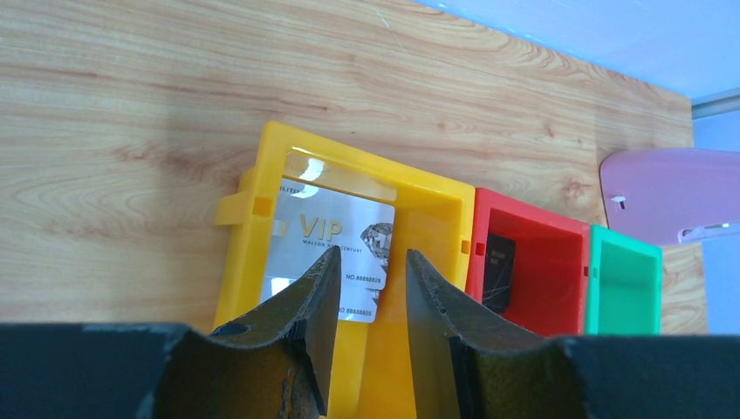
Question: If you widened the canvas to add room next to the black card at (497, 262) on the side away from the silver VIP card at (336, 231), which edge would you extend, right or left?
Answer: Right.

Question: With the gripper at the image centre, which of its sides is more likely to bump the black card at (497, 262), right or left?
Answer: Right.

